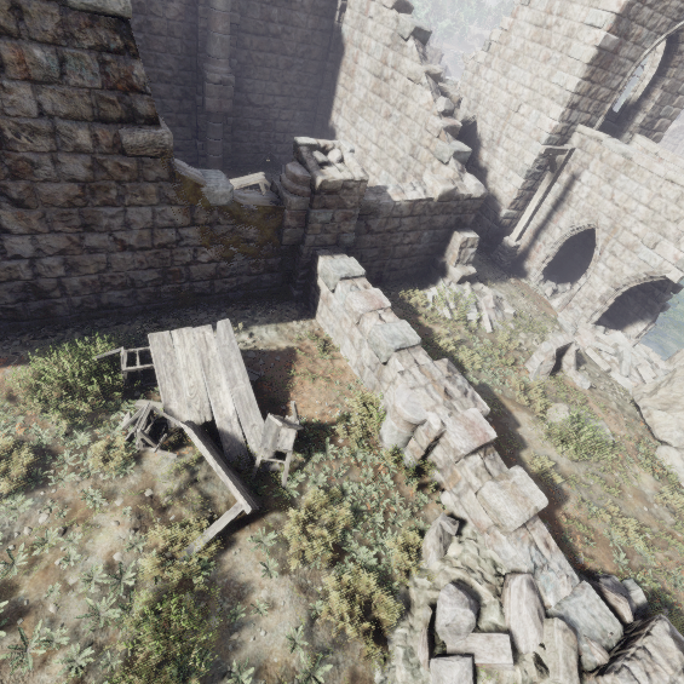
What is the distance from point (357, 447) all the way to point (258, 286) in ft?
16.1

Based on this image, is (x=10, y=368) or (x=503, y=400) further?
(x=503, y=400)

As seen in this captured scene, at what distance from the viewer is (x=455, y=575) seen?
5.73 m

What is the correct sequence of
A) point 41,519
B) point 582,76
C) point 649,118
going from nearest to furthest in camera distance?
point 41,519, point 582,76, point 649,118

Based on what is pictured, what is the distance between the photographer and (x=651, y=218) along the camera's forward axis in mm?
11294

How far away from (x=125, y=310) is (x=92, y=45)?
16.1 ft

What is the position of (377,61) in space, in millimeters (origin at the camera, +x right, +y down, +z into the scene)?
(1236, -9845, 13068)

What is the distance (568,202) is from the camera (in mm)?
13686

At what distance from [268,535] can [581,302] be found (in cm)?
1318

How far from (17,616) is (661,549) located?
9.89m

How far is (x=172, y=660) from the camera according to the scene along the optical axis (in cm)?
458

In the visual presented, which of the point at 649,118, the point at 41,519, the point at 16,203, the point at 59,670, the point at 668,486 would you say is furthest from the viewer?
the point at 649,118

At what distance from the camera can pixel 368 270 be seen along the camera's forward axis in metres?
11.4

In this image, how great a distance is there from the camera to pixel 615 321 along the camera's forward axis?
15647 mm

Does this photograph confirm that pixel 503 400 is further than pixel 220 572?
Yes

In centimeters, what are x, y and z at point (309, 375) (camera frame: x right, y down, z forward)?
(-70, 72, 848)

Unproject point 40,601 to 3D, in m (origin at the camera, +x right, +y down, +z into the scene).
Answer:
(-3.58, 3.07, 4.89)

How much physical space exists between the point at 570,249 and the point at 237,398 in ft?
54.9

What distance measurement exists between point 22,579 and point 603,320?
1739 centimetres

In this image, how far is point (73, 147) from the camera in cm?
604

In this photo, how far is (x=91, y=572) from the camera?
204 inches

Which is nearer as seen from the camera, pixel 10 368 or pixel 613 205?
pixel 10 368

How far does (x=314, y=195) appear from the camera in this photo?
27.3 ft
